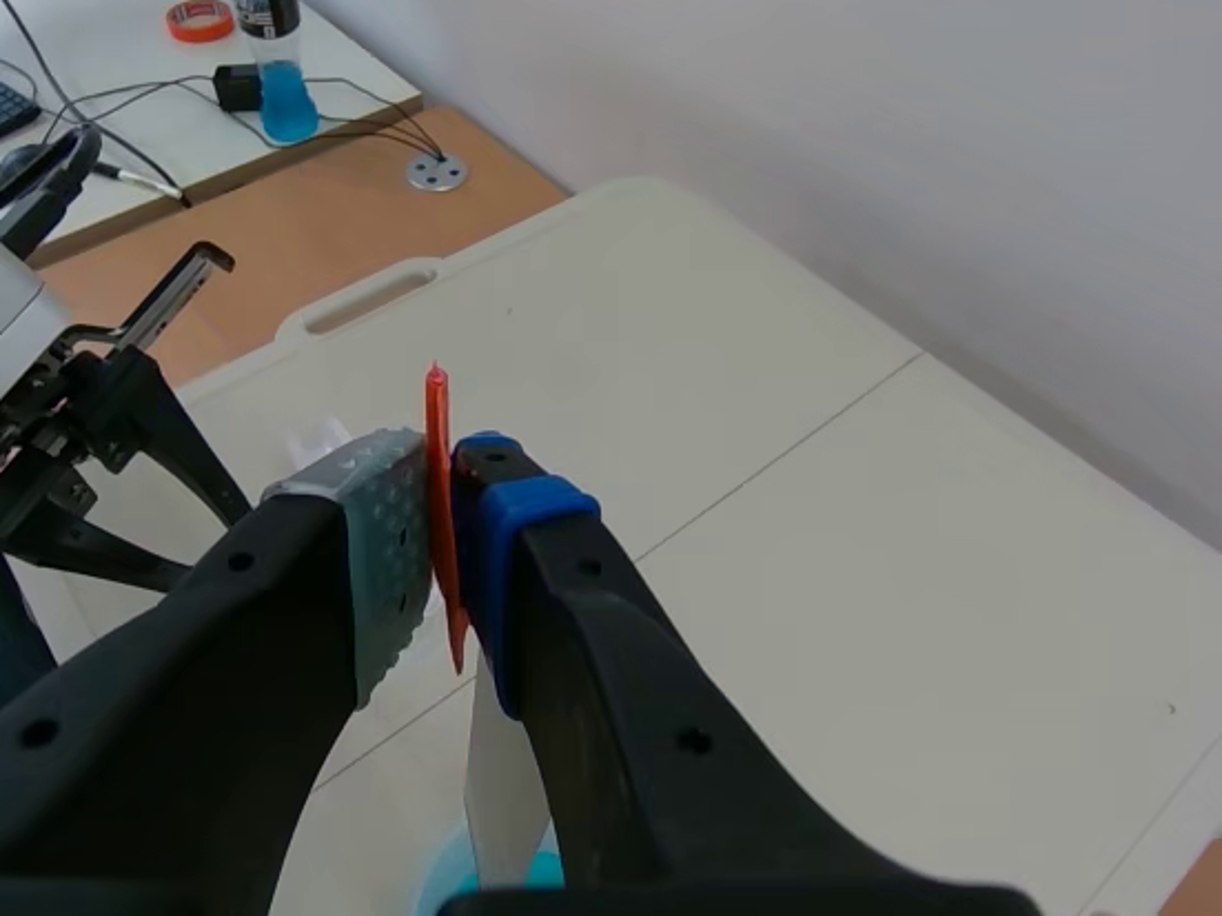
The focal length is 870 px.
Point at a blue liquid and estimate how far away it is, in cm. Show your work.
Pixel: (287, 109)
Opposite edges: (278, 63), (294, 141)
Apparent span = sqrt((294 - 278)^2 + (141 - 63)^2) = 80 px
True span: about 9.2 cm
Distance from the camera = focal length * true span / apparent span = 870 * 9.2 / 80 = 100.0 cm
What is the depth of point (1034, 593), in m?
0.480
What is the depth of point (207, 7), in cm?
127.4
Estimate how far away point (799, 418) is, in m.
0.552
